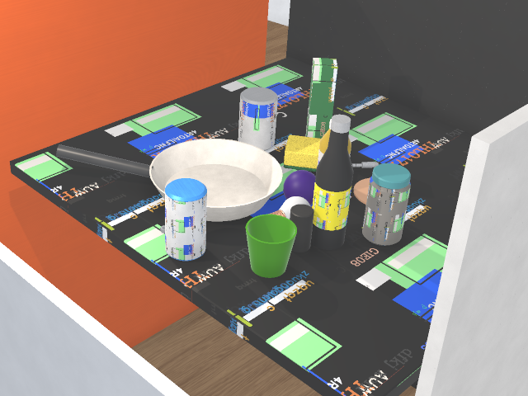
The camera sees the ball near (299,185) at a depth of 146 centimetres.
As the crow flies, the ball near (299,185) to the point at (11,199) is 66 centimetres.
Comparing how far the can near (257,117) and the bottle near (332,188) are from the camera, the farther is the can.
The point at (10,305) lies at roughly 116 centimetres from the camera.
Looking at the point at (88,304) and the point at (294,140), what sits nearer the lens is the point at (294,140).
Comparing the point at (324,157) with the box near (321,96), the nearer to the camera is the point at (324,157).
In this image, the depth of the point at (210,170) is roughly 158 centimetres.
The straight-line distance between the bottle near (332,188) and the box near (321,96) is 34 centimetres.
